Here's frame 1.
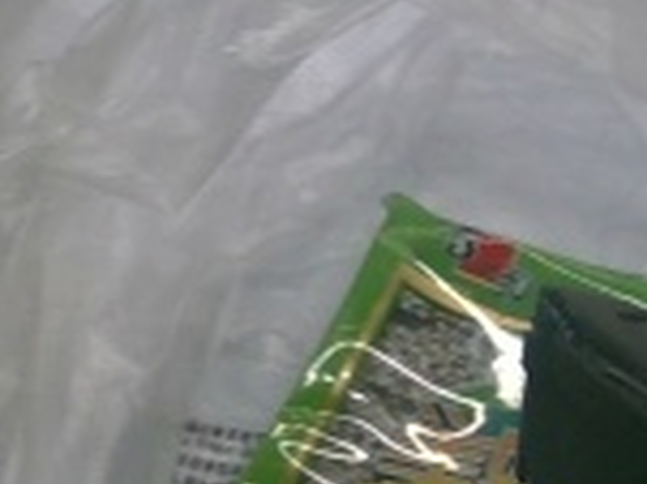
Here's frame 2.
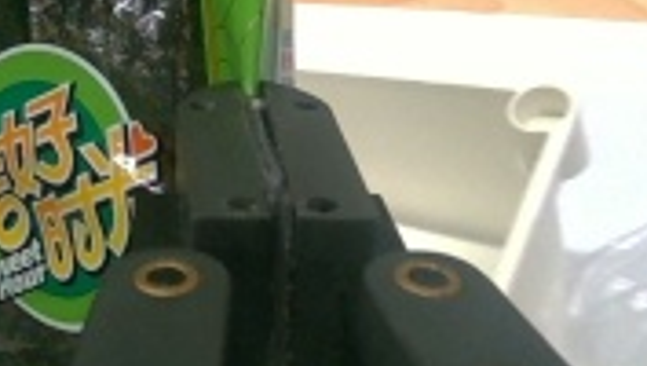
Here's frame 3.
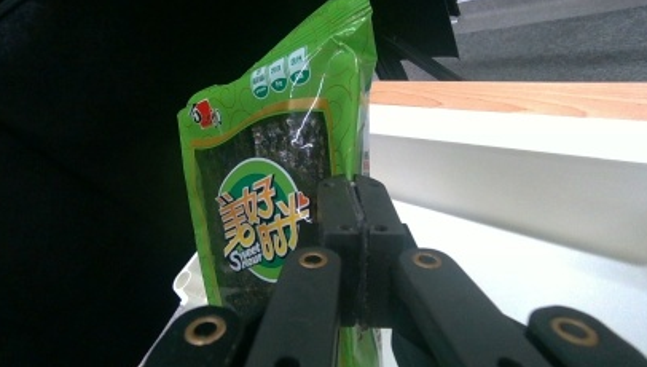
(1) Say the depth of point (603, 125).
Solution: Approximately 28.4 cm
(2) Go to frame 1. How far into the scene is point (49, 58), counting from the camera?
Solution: Approximately 16.6 cm
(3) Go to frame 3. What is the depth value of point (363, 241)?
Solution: Approximately 8.1 cm
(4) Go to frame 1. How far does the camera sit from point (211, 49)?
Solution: Approximately 16.9 cm
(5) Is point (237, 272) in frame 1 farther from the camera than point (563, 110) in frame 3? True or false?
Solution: False
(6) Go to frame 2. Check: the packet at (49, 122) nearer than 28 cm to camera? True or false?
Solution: True
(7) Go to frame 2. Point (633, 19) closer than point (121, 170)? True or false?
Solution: False
